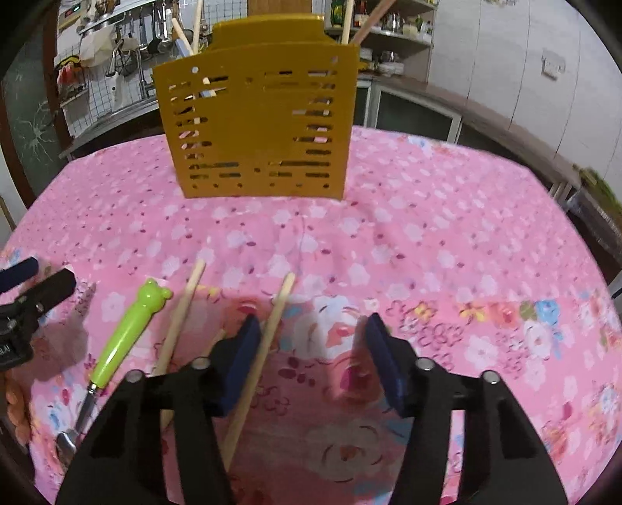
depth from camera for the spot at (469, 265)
6.1 in

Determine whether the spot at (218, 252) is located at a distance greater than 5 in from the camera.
yes

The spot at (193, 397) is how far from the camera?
2.3 in

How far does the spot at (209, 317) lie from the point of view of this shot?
5.0 in

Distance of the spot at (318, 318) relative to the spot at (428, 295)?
2.8 in

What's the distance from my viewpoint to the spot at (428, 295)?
5.4 in

